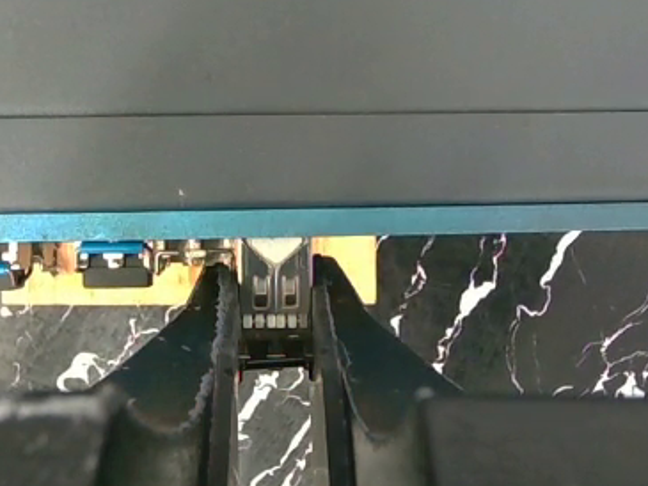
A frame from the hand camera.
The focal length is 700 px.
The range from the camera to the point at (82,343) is 16 inches.
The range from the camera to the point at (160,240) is 5 inches.
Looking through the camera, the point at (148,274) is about 5 inches away.
